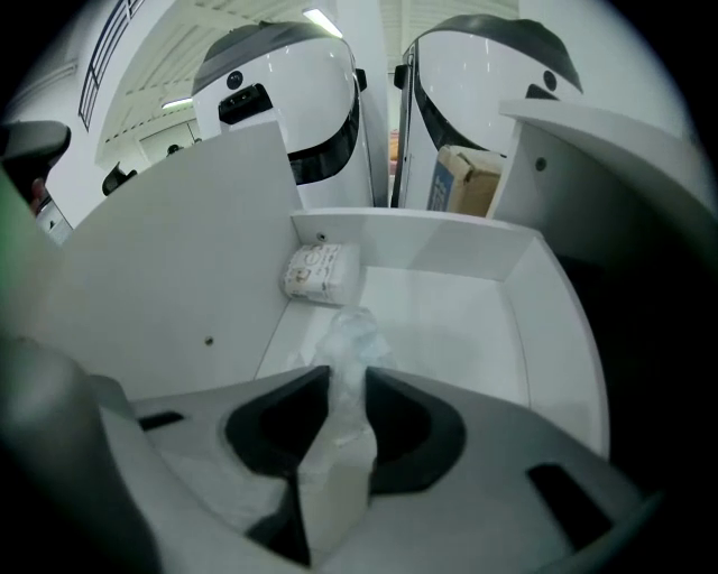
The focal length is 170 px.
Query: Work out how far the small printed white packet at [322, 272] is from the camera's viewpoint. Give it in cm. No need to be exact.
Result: 19
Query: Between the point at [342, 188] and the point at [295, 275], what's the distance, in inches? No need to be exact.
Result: 16
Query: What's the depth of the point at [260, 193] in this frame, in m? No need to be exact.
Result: 0.14
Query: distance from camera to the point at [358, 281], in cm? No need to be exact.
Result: 22
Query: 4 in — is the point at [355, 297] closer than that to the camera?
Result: No.
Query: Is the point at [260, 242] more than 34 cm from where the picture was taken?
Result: No.
